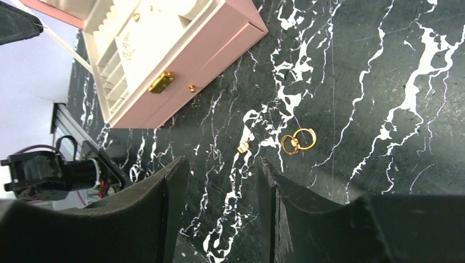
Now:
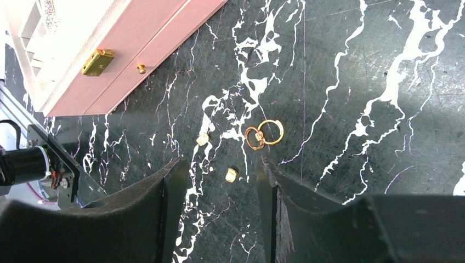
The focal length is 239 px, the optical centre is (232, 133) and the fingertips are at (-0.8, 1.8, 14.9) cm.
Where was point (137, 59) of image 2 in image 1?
[190, 81]
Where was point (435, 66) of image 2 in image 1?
[446, 78]
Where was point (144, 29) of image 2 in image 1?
[201, 56]
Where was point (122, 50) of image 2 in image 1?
[181, 72]
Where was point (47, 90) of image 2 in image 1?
[116, 106]
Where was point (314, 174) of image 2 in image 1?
[344, 175]
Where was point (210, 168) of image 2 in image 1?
[249, 173]
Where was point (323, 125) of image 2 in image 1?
[351, 131]
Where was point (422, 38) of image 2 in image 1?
[433, 57]
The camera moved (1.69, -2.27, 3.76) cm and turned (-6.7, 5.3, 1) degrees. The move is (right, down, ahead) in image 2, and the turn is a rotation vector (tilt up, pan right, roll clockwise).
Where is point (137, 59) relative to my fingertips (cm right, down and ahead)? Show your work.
In image 1: (190, 81)
Lens distortion: small
With the camera's turn undone = (190, 81) rotated by (6.7, -5.3, -1) degrees = (164, 50)
Disparity in x = 164 - 137 = 27 px
Pixels from centre = 164 - 232 = -68 px
Depth = (focal length * move right - pixels from centre * move ahead) / disparity = (239 * 1.69 - (-68) * 3.76) / 27 = (403.91 - (-255.68)) / 27 = 659.59 / 27 = 24.4 cm
Right of the camera = (x - centre x) * depth / focal length = (137 - 232) * 24.4 / 239 = -9.7 cm
Down from the camera = (y - centre y) * depth / focal length = (59 - 133) * 24.4 / 239 = -7.6 cm
Offset = (right, down, depth) - fingertips = (-9.7, -7.6, 24.4) - (-0.8, 1.8, 14.9) = (-8.9, -9.4, 9.5) cm
Would the fingertips close on that exact spot? no
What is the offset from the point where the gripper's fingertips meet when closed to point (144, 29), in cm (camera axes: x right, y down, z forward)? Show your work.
In image 1: (201, 56)
Lens distortion: small
With the camera's turn undone = (201, 56) rotated by (6.7, -5.3, -1) degrees = (174, 23)
Disparity in x = 174 - 144 = 30 px
Pixels from centre = 174 - 232 = -58 px
Depth = (focal length * move right - pixels from centre * move ahead) / disparity = (239 * 1.69 - (-58) * 3.76) / 30 = (403.91 - (-218.08)) / 30 = 621.99 / 30 = 20.7 cm
Right of the camera ~ -7.7 cm
Down from the camera ~ -9.2 cm
Offset = (right, down, depth) - fingertips = (-7.7, -9.2, 20.7) - (-0.8, 1.8, 14.9) = (-6.9, -11.0, 5.8) cm
Would the fingertips close on that exact spot? no
